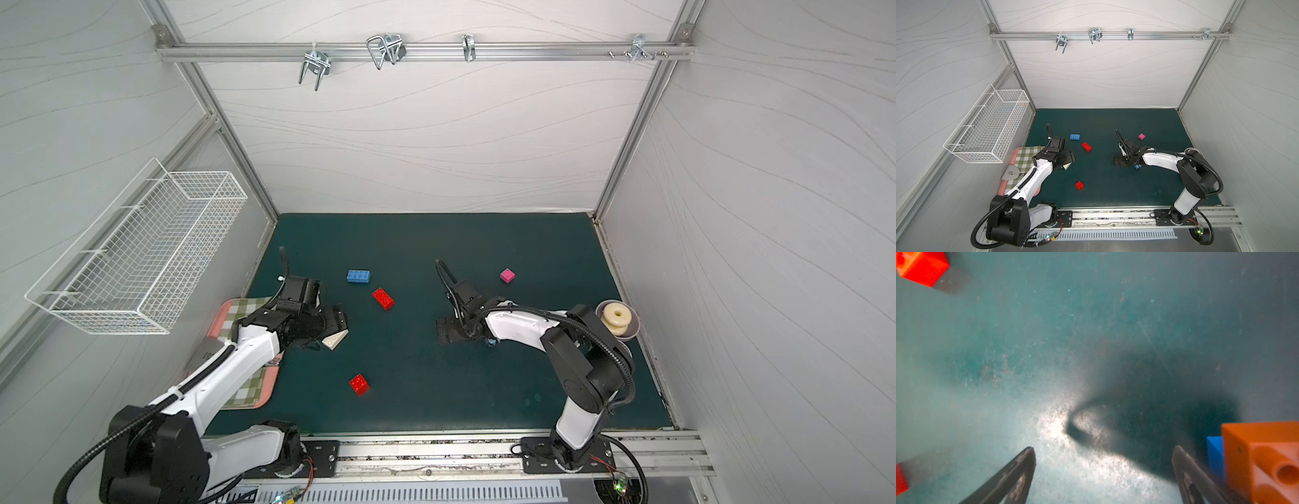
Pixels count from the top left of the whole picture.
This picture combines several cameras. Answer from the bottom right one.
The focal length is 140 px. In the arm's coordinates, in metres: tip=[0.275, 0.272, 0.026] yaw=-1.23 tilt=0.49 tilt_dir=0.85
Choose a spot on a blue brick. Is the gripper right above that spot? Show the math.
Blue brick: pixel (1215, 455)
Spot straight below the gripper: (1104, 444)
Offset right in the image: about 0.068 m
Offset up in the image: about 0.009 m (measured parallel to the ground, though from here the point appears below the landing spot)
Image right, in the arm's axes = (cos(yaw), sin(yaw)) = (cos(-1.23), sin(-1.23)) = (0.334, -0.942)
Image up, in the arm's axes = (-sin(yaw), cos(yaw)) = (0.942, 0.334)
Move = offset right * image right + offset up * image up = 0.068 * (0.334, -0.942) + 0.009 * (0.942, 0.334) = (0.031, -0.061) m
New position = tip + move = (0.275, 0.272) + (0.031, -0.061) = (0.306, 0.211) m
Distance to move = sqrt(0.031^2 + (-0.061)^2) = 0.068 m
Lined up (within 0.02 m)? 0.068 >= 0.02, so no
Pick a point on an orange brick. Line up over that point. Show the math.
Orange brick: pixel (1262, 459)
Spot straight below the gripper: (1104, 444)
Offset right in the image: about 0.070 m
Offset up in the image: about 0.023 m (measured parallel to the ground, though from here the point appears below the landing spot)
Image right, in the arm's axes = (cos(yaw), sin(yaw)) = (cos(-1.23), sin(-1.23)) = (0.334, -0.942)
Image up, in the arm's axes = (-sin(yaw), cos(yaw)) = (0.942, 0.334)
Move = offset right * image right + offset up * image up = 0.070 * (0.334, -0.942) + 0.023 * (0.942, 0.334) = (0.045, -0.058) m
New position = tip + move = (0.275, 0.272) + (0.045, -0.058) = (0.320, 0.214) m
Distance to move = sqrt(0.045^2 + (-0.058)^2) = 0.073 m
Lined up before the move (within 0.02 m)? 0.073 >= 0.02, so no
